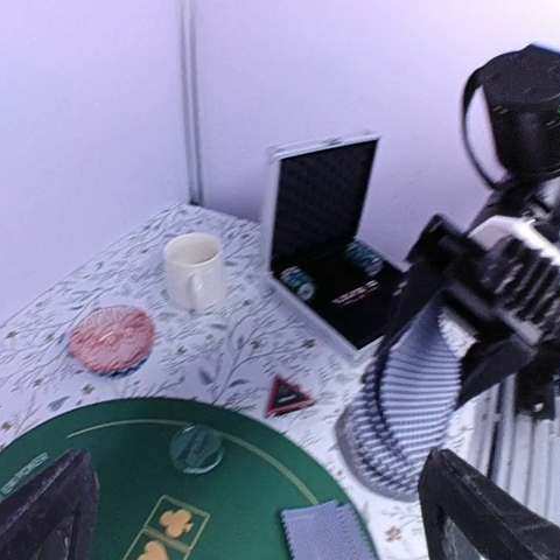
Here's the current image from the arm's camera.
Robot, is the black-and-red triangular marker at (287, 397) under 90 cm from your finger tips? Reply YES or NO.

YES.

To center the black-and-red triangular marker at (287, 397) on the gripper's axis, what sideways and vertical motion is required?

3.7 cm to the right and 25.7 cm down.

